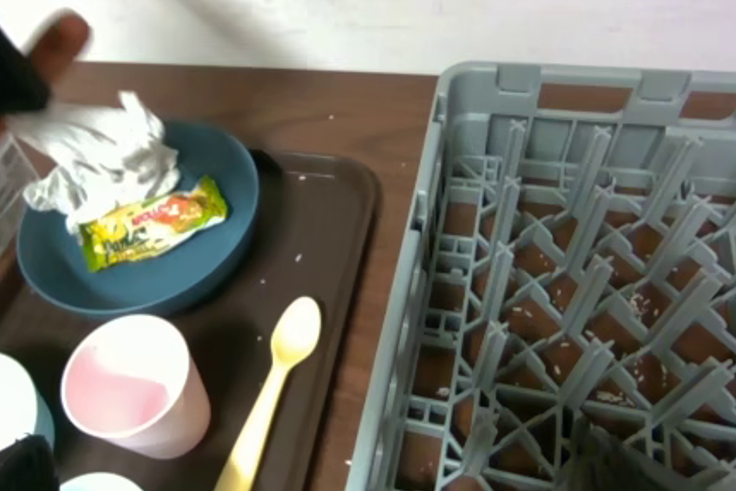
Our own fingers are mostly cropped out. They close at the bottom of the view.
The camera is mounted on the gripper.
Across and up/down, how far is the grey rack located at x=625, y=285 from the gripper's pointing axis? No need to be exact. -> right: 0.23 m and down: 0.10 m
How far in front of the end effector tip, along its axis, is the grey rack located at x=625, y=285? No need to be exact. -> 0.28 m
